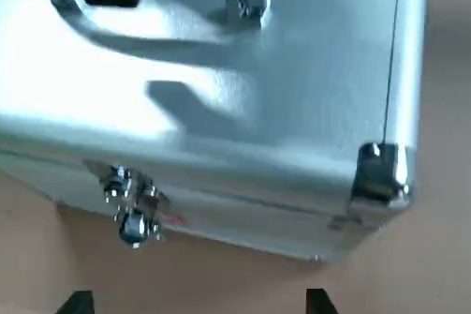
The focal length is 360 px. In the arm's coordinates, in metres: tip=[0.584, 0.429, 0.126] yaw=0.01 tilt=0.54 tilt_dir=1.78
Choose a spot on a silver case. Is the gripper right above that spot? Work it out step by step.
Silver case: at (64, 53)
Going straight down, the gripper lands at: (232, 306)
Offset right in the picture ≈ -0.062 m
Offset up in the picture ≈ 0.105 m
Picture right, in the arm's axes = (cos(yaw), sin(yaw)) = (cos(0.01), sin(0.01)) = (1.000, 0.010)
Picture up, in the arm's axes = (-sin(yaw), cos(yaw)) = (-0.010, 1.000)
Move = offset right * picture right + offset up * picture up = -0.062 * (1.000, 0.010) + 0.105 * (-0.010, 1.000) = (-0.063, 0.104) m
Target = tip + move = (0.584, 0.429) + (-0.063, 0.104) = (0.521, 0.533) m
Distance to move = sqrt((-0.063)^2 + 0.104^2) = 0.122 m
Lined up (within 0.02 m)? 0.122 >= 0.02, so no
